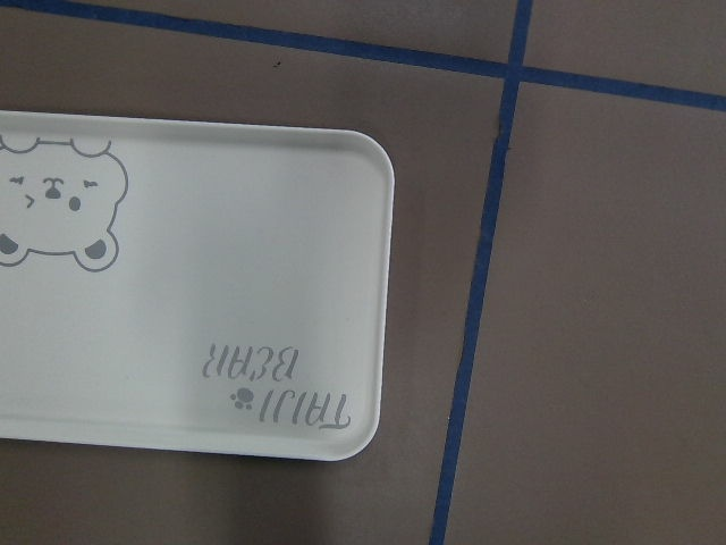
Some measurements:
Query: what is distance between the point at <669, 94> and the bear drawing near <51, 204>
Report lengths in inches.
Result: 16.9 inches.
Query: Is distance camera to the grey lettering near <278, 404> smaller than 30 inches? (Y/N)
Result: Y.
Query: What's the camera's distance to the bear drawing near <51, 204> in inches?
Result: 14.2 inches.
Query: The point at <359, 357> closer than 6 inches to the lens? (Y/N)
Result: N.
